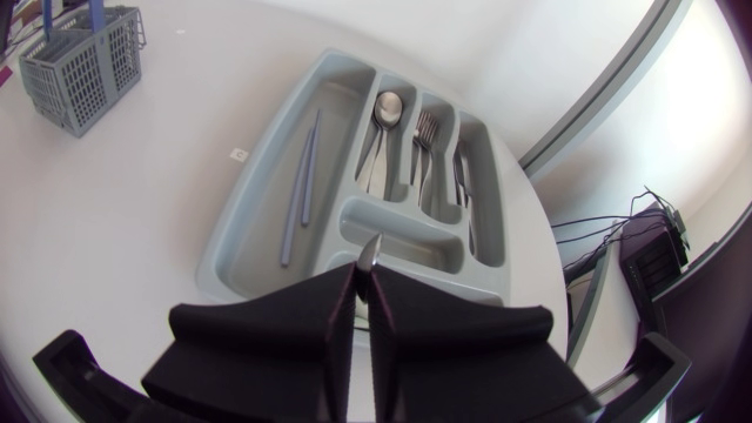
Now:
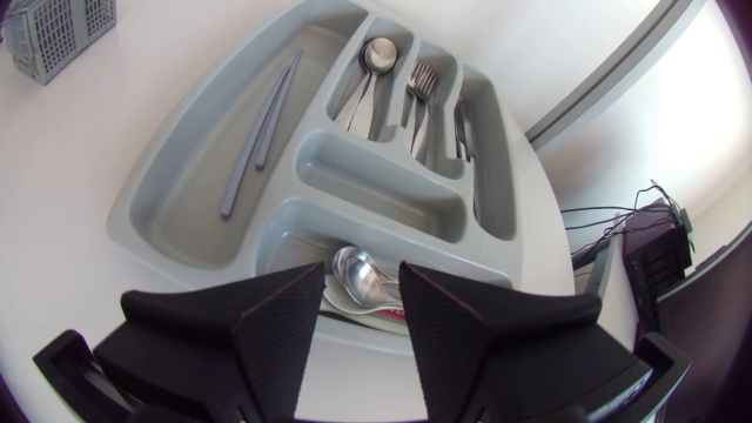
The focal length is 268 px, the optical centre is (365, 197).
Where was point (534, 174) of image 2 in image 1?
[526, 200]
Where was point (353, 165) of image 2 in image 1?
[377, 220]
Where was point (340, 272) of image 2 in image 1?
hidden
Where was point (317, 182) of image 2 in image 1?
[351, 234]
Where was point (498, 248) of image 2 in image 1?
[490, 274]
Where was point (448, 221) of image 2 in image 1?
[450, 256]
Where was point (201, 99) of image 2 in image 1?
[255, 173]
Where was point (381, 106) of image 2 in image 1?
[392, 160]
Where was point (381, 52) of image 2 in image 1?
[388, 107]
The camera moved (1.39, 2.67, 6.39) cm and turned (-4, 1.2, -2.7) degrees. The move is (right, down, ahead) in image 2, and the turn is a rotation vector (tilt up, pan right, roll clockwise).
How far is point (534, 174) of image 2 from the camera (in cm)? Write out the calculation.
In image 1: (526, 200)
Lens distortion: too large to triangulate
Estimated depth ≈ 37.7 cm
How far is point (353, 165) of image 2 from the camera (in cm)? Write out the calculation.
In image 1: (377, 220)
Lens distortion: small
With the camera's turn undone = (377, 220) rotated by (4, -1.2, 2.7) degrees = (371, 202)
Disparity in y = 202 - 165 = 37 px
Pixels from centre = 202 - 197 = 5 px
Depth = (focal length * move down - pixels from centre * move ahead) / disparity = (268 * 2.67 - 5 * 6.39) / 37 = (715.56 - 31.95) / 37 = 683.61 / 37 = 18.5 cm
